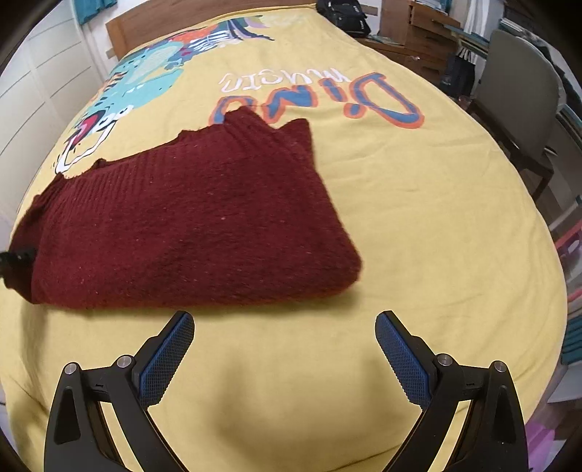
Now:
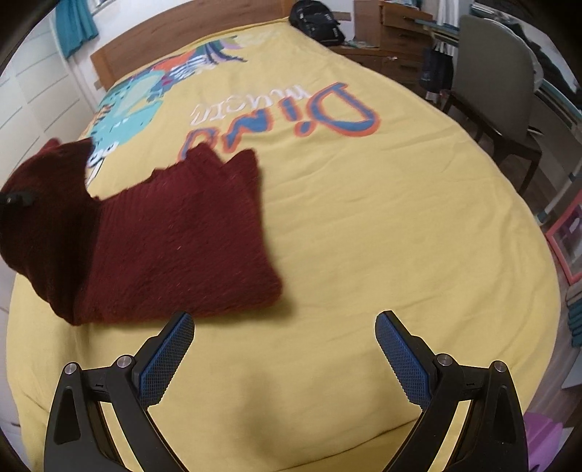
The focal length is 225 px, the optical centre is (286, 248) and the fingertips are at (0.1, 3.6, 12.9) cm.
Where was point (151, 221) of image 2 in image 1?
[182, 186]
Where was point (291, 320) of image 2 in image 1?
[354, 312]
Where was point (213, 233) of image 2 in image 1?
[268, 205]
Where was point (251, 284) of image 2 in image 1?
[328, 266]
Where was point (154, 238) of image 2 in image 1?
[186, 205]
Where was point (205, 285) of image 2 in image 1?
[263, 266]
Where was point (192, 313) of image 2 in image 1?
[240, 300]
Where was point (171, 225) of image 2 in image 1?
[210, 192]
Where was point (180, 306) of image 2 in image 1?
[225, 291]
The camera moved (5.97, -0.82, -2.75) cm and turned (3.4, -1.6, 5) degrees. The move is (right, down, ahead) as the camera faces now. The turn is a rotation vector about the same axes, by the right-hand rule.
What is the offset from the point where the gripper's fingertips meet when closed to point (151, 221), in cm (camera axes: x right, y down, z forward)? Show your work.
In image 1: (182, 186)
Lens distortion: too large to triangulate
Estimated depth ≈ 23.2 cm
Right of the camera ≈ -16.0 cm
Down from the camera ≈ -3.2 cm
From the fingertips = (right, down, depth) − fingertips = (-16.0, -3.2, 23.2) − (0.1, 3.6, 12.9) = (-16.1, -6.8, 10.3) cm
Would closing now pinch that exact spot? no
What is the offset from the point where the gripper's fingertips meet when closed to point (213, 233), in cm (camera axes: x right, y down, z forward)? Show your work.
In image 1: (268, 205)
Lens distortion: small
Corrected for the turn = (268, 205) rotated by (-3.4, 1.6, -5) degrees = (271, 220)
Disparity in x = 271 − 213 = 58 px
Pixels from centre = 271 − 286 = -15 px
Depth = (focal length × move right − pixels from centre × move ahead) / disparity = (225 × 5.97 − (-15) × (-2.75)) / 58 = (1343.25 − 41.25) / 58 = 1302 / 58 = 22.4 cm
Right of the camera ≈ -7.6 cm
Down from the camera ≈ -1.6 cm
From the fingertips = (right, down, depth) − fingertips = (-7.6, -1.6, 22.4) − (0.1, 3.6, 12.9) = (-7.7, -5.2, 9.5) cm
Would closing now pinch that exact spot? no
